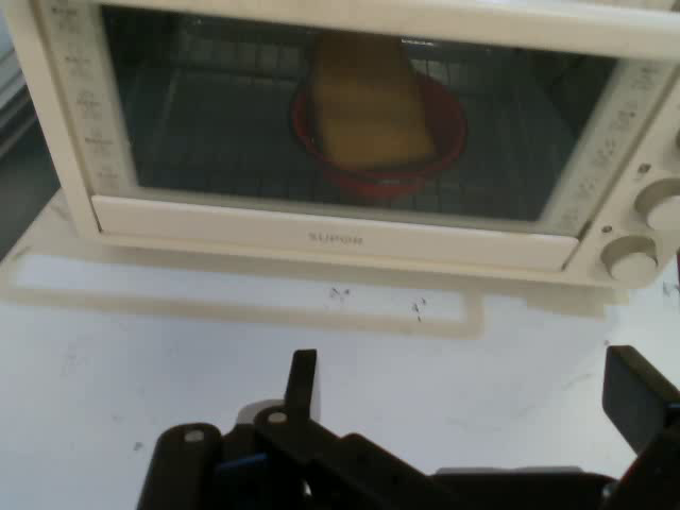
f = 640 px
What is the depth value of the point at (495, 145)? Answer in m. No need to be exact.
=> That's 0.48 metres.
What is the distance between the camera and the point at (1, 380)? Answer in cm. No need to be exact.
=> About 50 centimetres.
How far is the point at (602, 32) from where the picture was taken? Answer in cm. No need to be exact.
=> About 39 centimetres.
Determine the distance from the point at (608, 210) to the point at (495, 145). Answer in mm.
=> Straight line: 105 millimetres.
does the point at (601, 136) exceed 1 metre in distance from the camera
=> no
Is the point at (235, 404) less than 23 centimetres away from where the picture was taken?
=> no
